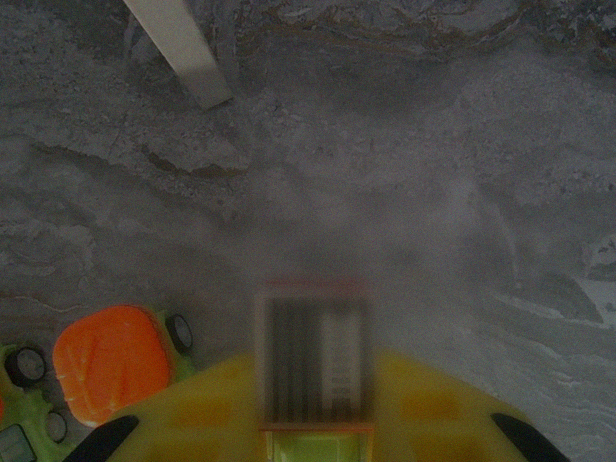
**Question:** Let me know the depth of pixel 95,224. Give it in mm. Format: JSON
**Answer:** {"value_mm": 135}

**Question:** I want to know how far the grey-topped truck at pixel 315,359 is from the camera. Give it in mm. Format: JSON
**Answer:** {"value_mm": 76}

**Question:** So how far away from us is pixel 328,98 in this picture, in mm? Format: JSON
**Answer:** {"value_mm": 138}

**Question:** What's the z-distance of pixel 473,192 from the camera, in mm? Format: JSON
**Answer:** {"value_mm": 134}

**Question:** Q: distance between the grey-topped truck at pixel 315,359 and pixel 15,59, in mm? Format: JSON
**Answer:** {"value_mm": 159}

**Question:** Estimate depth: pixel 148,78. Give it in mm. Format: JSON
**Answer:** {"value_mm": 140}

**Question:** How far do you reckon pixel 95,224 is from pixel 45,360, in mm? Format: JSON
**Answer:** {"value_mm": 50}

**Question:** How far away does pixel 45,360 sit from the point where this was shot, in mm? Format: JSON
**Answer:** {"value_mm": 130}

